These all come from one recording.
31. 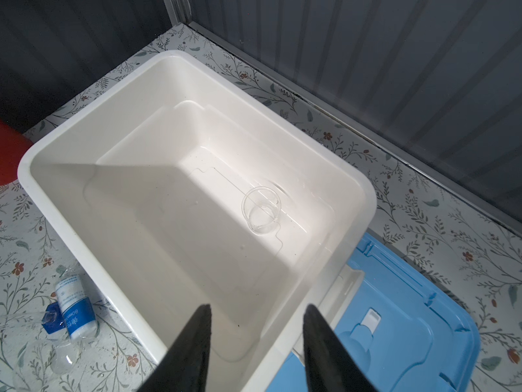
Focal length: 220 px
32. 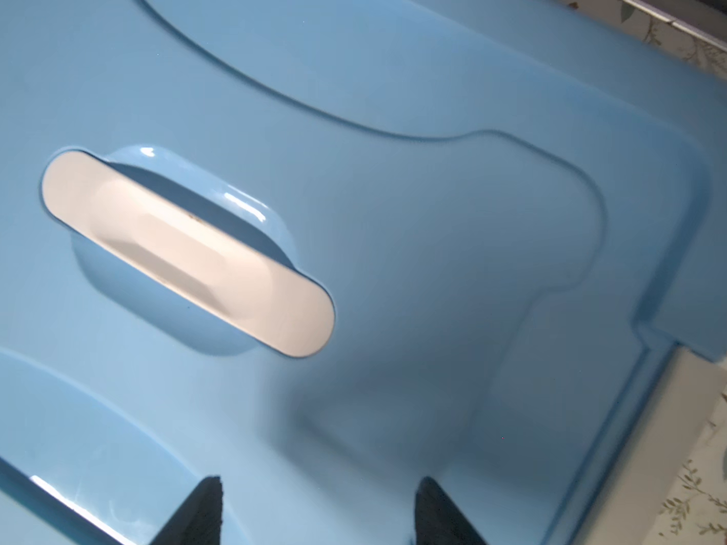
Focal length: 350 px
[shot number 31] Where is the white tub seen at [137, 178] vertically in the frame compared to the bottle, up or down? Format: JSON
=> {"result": "up"}
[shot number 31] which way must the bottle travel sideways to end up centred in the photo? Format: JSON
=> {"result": "right"}
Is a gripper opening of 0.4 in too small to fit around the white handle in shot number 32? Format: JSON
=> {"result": true}
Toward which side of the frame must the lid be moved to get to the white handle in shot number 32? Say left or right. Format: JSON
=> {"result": "left"}
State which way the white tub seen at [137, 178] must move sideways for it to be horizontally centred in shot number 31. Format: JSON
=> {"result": "right"}
